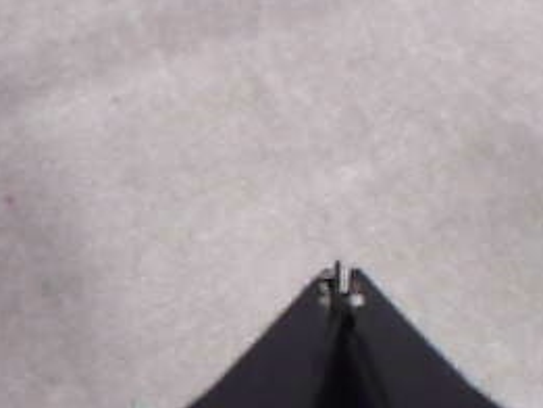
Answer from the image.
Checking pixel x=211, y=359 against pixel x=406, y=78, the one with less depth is pixel x=211, y=359.
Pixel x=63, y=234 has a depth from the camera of 11.8 inches.
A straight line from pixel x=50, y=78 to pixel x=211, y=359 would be 4.1 inches long.
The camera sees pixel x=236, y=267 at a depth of 12.4 inches.
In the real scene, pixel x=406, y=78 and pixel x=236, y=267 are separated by 4.3 inches, point to point.
